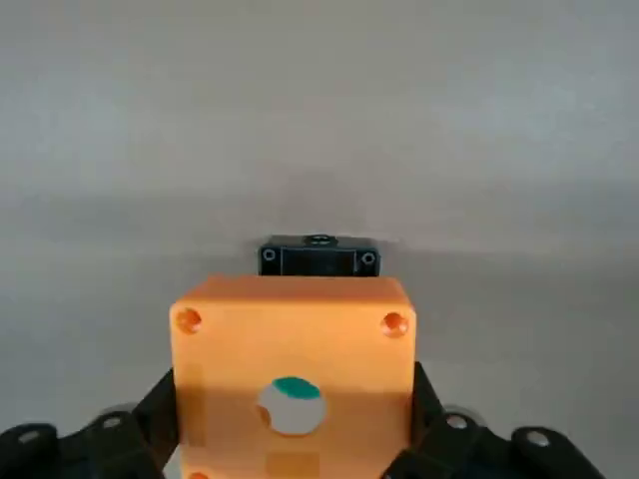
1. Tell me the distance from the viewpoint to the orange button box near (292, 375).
Roughly 12.0 centimeters.
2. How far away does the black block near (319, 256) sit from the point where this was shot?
Close to 22.0 centimeters.
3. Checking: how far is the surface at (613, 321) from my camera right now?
25.1 centimeters or so.
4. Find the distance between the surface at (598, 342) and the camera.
Estimated at 25.4 centimeters.
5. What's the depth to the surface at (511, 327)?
Roughly 25.5 centimeters.
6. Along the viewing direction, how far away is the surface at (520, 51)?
Approximately 22.3 centimeters.
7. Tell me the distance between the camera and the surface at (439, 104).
23.1 centimeters or so.
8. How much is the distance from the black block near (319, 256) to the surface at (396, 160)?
Close to 7.8 centimeters.
